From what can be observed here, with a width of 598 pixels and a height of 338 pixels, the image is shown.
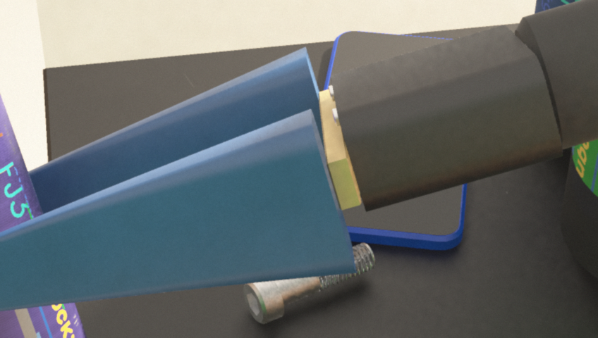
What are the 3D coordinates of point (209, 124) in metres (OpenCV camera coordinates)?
(-0.028, -0.014, 0.447)

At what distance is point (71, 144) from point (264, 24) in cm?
38.4

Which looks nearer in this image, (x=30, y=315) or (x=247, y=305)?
(x=30, y=315)

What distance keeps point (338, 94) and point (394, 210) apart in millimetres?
205

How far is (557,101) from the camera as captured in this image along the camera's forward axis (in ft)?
1.280

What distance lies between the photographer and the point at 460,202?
23.93 inches

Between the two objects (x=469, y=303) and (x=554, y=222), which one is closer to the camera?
(x=469, y=303)

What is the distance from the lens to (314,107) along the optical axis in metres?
0.446

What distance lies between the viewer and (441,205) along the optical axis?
1.989 ft

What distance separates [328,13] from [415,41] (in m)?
0.324

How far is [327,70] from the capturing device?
2.279ft

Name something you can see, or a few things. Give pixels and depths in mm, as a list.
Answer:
- bolt (289, 291): 560 mm

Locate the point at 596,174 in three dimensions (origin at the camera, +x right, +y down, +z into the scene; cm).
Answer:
(11.8, 0.2, 55.9)

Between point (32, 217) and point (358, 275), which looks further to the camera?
point (358, 275)

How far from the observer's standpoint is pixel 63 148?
2.123 feet

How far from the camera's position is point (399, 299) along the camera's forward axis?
1.885 ft

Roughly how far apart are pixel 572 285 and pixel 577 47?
211 mm

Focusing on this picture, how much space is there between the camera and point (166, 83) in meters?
0.685
